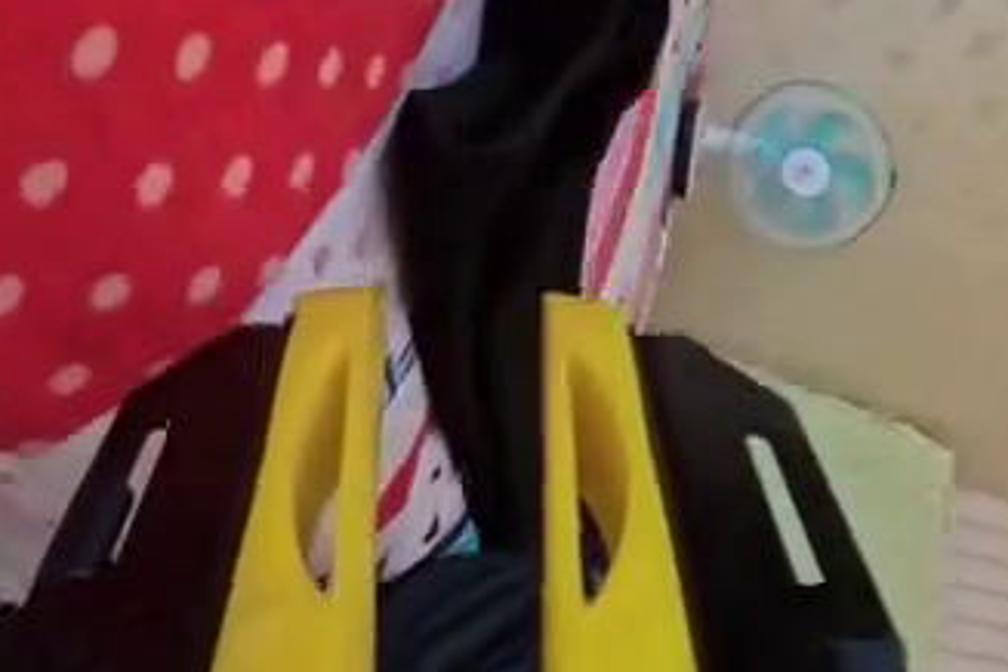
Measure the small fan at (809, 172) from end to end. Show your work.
Physical size ≈ 35.2 cm
Edges: (761, 96), (853, 242)
Apparent size = sqrt((853 - 761)^2 + (242 - 96)^2) = 173 px
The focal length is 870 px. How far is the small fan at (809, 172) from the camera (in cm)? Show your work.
Distance from the camera = focal length * physical size / apparent size = 870 * 35.2 / 173 = 177.0 cm
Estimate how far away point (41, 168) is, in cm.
12.0
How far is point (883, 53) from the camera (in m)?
1.691
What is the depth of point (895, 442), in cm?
254.8
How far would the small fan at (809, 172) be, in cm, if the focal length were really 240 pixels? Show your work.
Distance from the camera = focal length * physical size / apparent size = 240 * 35.2 / 173 = 48.8 cm
